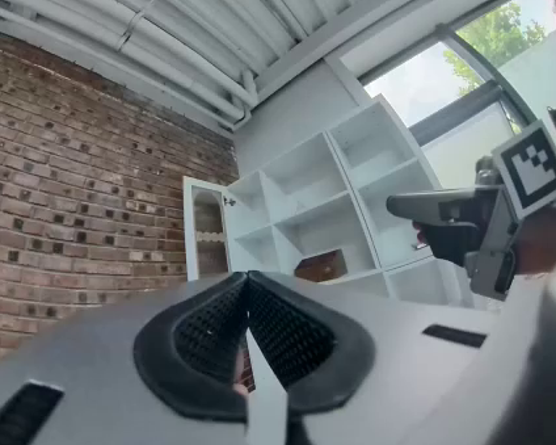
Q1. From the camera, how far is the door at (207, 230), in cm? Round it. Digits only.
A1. 99

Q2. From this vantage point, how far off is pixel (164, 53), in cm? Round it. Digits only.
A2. 84

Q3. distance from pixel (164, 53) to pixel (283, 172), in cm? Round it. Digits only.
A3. 112

